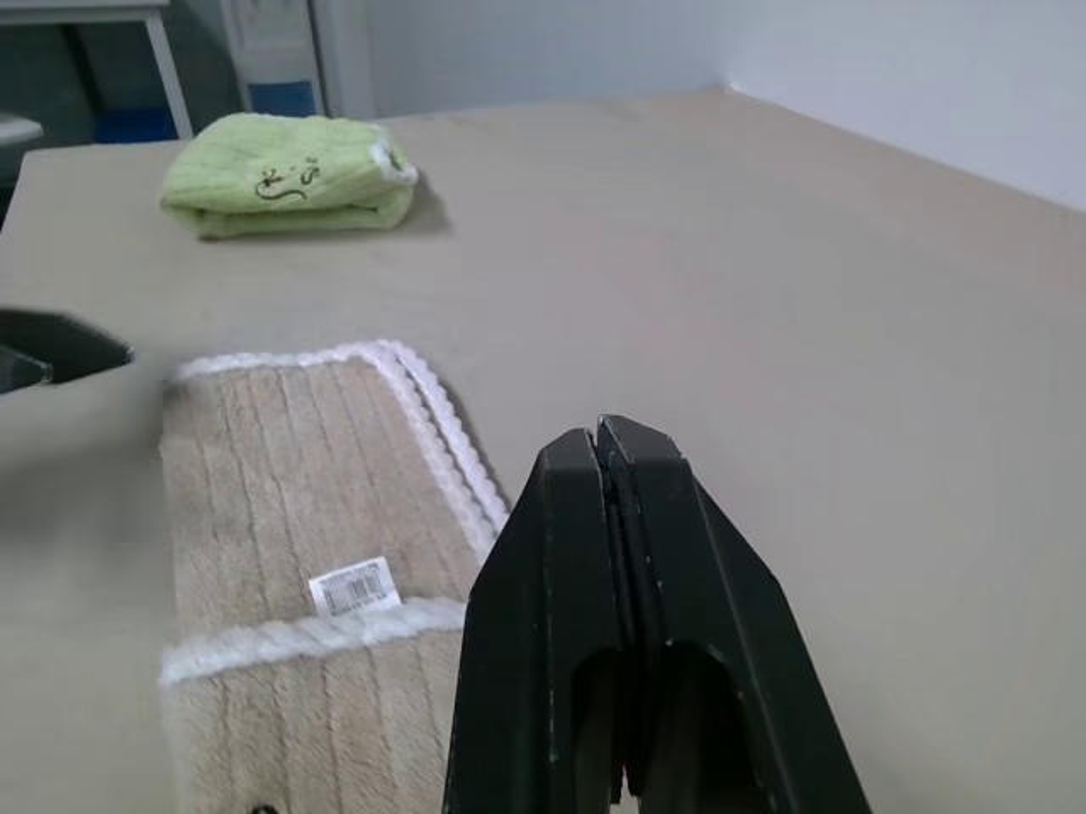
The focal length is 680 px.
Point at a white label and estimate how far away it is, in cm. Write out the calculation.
Location: (353, 590)
Opposite edges: (314, 604), (393, 579)
Span in pixels = sqrt((393 - 314)^2 + (604 - 579)^2) = 83 px
Actual span: about 2.5 cm
Distance = focal length * actual span / span in pixels = 680 * 2.5 / 83 = 20.5 cm
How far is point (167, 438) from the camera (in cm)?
27.8
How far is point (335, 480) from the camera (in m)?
0.257
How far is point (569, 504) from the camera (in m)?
0.073
